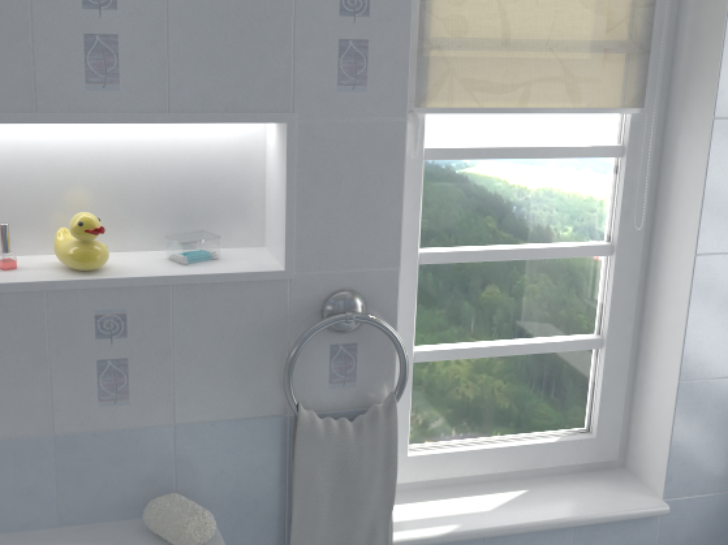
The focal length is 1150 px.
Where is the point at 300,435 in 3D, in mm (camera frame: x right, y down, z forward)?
(-141, 360, 2543)

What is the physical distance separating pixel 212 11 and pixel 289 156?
0.33 m

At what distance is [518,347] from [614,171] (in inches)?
20.0

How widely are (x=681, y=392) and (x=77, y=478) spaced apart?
1.49 meters

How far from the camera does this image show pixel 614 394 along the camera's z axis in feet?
10.1

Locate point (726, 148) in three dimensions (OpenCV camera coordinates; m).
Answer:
(0.86, -0.29, 2.74)

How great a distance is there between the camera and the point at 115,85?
7.53 feet

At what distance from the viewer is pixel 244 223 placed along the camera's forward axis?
2.65m

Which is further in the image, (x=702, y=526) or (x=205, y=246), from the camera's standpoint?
(x=702, y=526)

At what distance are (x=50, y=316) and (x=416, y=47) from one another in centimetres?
100

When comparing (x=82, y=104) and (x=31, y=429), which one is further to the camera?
(x=31, y=429)

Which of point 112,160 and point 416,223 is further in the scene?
point 416,223

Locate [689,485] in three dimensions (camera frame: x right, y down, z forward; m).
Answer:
(0.86, 0.56, 2.99)

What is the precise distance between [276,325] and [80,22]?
74 centimetres

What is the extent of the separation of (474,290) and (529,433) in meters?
0.45

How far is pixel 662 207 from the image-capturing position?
293 cm

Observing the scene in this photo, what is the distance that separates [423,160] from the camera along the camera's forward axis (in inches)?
108

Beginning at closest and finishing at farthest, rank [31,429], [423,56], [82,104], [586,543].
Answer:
[82,104], [31,429], [423,56], [586,543]

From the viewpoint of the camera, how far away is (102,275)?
7.91 ft

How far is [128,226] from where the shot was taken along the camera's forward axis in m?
2.57

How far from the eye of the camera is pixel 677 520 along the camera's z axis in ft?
9.88

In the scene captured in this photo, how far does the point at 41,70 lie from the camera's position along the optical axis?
2249 millimetres

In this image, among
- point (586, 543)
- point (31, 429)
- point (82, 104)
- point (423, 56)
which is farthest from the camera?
point (586, 543)
